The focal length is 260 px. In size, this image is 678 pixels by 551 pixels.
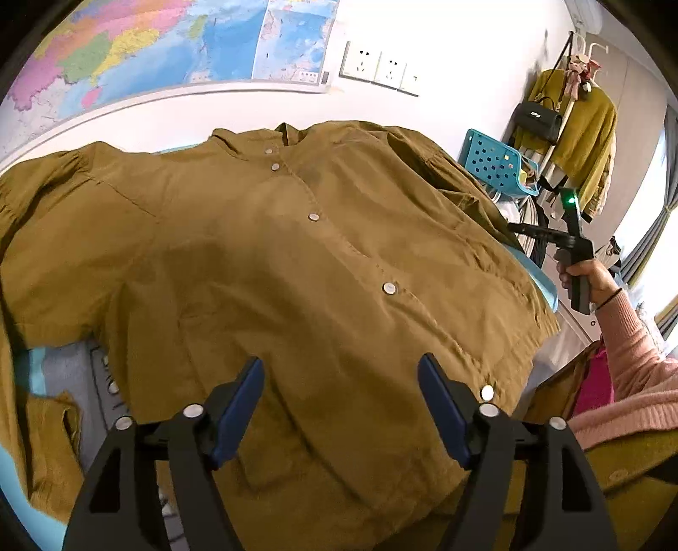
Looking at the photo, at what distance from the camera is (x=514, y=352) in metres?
0.224

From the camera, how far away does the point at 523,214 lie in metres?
0.841

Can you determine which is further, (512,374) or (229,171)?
(229,171)

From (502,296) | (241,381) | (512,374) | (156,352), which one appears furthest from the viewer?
(502,296)

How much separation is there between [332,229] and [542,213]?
1.146 metres

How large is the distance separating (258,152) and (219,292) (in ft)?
0.982

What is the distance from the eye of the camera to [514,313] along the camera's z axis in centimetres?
26.1

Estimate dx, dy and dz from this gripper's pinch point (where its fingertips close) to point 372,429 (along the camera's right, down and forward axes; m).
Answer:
(0.022, 0.055, 0.019)

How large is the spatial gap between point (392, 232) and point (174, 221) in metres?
0.253

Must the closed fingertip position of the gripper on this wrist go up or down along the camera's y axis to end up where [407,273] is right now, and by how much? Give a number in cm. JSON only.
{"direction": "up", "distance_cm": 5.2}

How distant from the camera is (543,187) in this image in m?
0.858

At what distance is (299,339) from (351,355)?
0.040 meters

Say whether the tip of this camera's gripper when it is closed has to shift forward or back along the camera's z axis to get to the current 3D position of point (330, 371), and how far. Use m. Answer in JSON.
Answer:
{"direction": "forward", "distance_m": 0.044}

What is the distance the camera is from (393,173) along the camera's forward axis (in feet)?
1.196

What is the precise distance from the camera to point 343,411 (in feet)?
0.508

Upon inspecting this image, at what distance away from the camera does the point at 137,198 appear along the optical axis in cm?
20.3

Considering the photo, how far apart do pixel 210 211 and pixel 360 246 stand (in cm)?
17.5

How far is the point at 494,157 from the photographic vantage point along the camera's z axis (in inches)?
26.66

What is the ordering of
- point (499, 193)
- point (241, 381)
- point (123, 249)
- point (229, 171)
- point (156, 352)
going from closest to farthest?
point (241, 381), point (156, 352), point (123, 249), point (229, 171), point (499, 193)

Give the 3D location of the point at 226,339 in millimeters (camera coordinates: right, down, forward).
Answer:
(-80, 36, 172)

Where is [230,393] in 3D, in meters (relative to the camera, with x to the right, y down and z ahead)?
(-0.038, 0.037, 0.082)

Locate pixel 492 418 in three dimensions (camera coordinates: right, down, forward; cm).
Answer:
(4.9, 4.1, 6.5)

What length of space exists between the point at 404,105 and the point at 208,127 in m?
0.469

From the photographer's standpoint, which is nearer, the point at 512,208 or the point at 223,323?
the point at 223,323

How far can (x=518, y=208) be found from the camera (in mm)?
811

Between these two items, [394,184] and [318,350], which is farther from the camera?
[394,184]

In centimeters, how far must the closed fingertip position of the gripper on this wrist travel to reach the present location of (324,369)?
4.9
